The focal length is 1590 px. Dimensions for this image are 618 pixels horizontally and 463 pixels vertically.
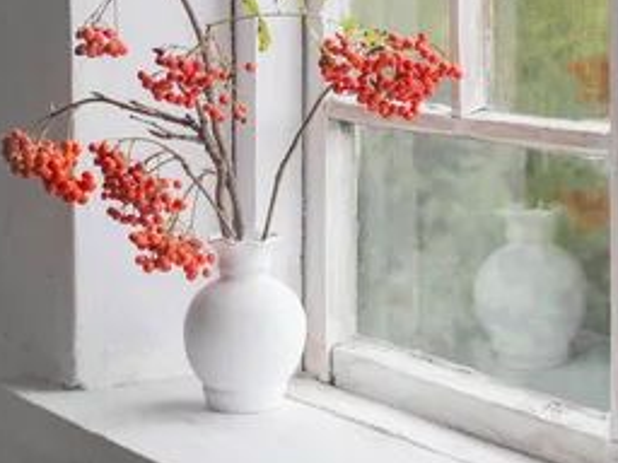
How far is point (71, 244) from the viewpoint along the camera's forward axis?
161cm

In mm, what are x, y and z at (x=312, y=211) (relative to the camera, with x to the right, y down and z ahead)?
(4, -21, 1634)

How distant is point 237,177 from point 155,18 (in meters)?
0.19

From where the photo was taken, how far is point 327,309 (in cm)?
162

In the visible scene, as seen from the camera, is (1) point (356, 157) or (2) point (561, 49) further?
(1) point (356, 157)

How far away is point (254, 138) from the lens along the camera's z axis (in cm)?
163

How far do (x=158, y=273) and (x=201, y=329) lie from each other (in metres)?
0.18

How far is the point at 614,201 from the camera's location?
4.10 ft

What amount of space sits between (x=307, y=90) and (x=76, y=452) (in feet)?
1.44

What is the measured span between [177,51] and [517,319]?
0.47 m

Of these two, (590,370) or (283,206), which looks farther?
(283,206)

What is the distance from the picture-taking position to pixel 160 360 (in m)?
1.68

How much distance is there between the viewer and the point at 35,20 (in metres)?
1.65

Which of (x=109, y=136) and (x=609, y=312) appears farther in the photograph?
(x=109, y=136)

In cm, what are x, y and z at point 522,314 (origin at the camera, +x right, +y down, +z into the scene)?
(19, 7, 139)

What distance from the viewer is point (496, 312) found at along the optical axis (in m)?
1.43

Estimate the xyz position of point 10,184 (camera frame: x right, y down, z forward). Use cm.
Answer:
(-32, -5, 172)

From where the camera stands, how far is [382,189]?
1.57 m

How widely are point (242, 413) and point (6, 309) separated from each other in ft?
1.18

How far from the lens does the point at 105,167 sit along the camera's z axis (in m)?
1.38

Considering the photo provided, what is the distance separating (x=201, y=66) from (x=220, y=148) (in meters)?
0.08
